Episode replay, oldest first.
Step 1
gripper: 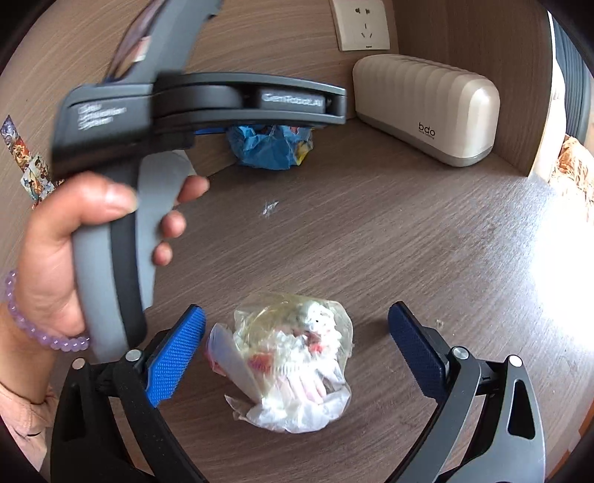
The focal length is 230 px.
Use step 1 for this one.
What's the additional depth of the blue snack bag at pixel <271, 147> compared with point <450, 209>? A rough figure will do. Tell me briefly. by 35 millimetres
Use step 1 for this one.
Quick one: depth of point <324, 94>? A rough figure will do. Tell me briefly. It's about 81 millimetres away.
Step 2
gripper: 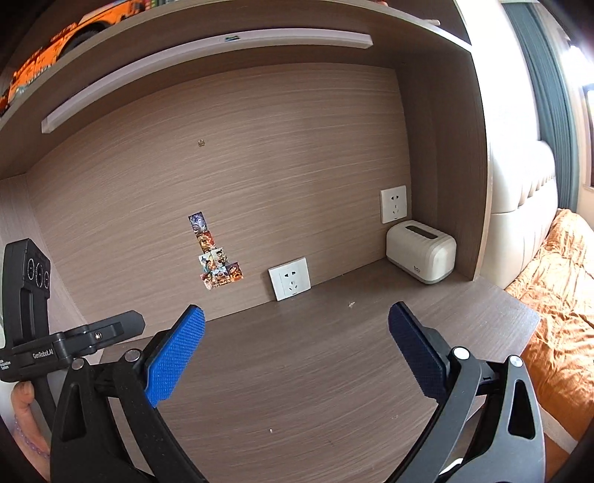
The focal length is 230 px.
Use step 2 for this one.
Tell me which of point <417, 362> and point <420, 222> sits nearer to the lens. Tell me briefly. Point <417, 362>.
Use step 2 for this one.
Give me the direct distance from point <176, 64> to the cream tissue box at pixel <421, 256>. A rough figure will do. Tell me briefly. approx 562 millimetres
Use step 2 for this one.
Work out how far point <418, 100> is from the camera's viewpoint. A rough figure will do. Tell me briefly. Maybe 390 millimetres.
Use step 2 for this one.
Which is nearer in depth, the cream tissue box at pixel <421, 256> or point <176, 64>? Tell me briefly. The closer one is point <176, 64>.
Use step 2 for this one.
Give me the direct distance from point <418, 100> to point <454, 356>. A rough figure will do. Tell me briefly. It comes to 544 millimetres.
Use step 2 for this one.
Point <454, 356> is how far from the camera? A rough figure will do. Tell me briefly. The depth is 62 millimetres.
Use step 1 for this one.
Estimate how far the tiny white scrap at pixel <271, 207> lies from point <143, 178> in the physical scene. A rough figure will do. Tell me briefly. Approximately 116 millimetres.
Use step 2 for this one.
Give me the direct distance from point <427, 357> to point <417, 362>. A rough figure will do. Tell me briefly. I'd say 9 millimetres.
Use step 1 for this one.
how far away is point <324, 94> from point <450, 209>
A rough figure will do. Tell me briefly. I get 134 millimetres.
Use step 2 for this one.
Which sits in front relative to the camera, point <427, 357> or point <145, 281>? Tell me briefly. Pretty sure it's point <427, 357>.
